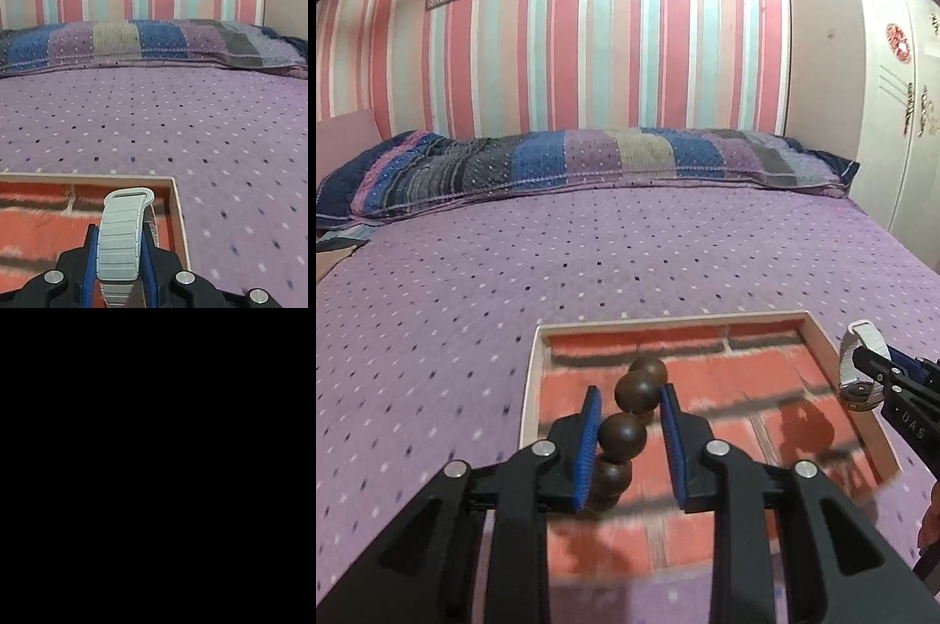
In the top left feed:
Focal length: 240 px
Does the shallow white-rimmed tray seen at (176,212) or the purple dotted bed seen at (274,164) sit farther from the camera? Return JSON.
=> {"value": "purple dotted bed"}
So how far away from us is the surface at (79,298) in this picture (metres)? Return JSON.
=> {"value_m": 0.063}
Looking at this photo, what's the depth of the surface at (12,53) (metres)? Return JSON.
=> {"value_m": 0.744}
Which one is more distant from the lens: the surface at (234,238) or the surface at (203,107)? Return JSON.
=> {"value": "surface at (203,107)"}
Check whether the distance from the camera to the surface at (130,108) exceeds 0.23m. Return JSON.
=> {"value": true}
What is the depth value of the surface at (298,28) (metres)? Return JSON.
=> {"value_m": 0.978}
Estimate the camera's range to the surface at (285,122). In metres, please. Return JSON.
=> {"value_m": 0.507}
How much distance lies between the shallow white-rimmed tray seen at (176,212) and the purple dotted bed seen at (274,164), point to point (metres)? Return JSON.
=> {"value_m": 0.216}
